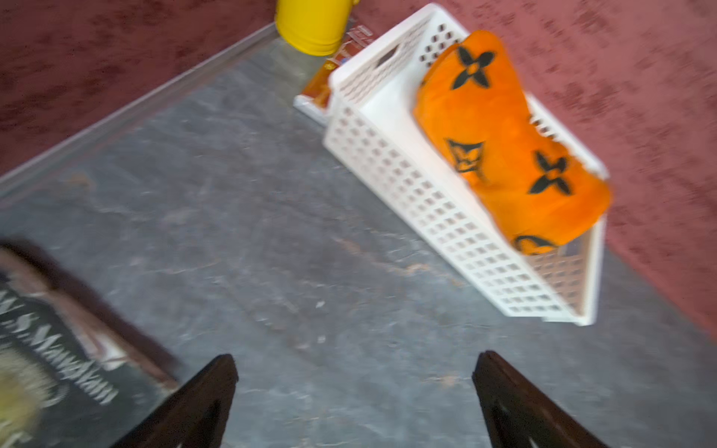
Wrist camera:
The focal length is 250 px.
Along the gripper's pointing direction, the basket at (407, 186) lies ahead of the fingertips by 8 inches.
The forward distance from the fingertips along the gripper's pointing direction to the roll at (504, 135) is 9 inches.
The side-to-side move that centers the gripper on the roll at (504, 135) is 7 inches to the right.
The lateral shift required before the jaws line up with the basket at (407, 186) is 2 inches to the right.
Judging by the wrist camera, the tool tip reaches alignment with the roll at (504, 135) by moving up.
